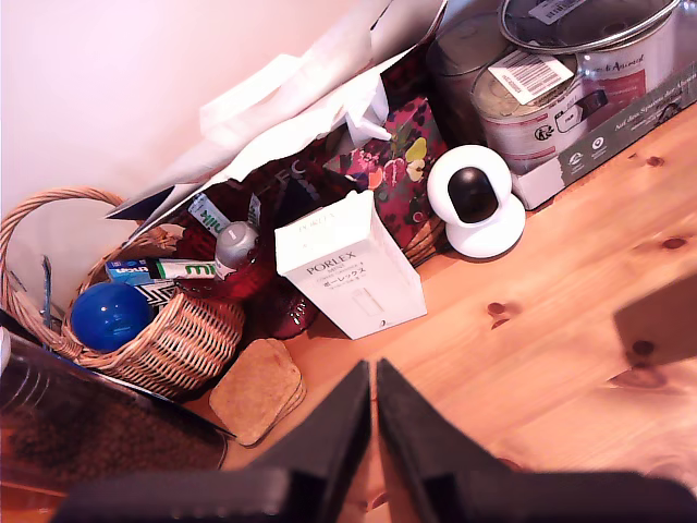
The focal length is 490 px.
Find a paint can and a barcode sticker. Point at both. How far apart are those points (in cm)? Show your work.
Paint can: pixel (566, 92), depth ≈ 47.2 cm
Barcode sticker: pixel (530, 74), depth ≈ 48.5 cm
Gap across the image ≈ 3.7 cm
Depth gap = 48.5 - 47.2 = 1.3 cm
Total distance = √(gap across the image² + depth gap²) = √(3.7² + 1.3²) = 3.9 cm
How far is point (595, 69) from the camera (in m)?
0.474
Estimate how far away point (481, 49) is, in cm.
54.0
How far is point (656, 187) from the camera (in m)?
0.491
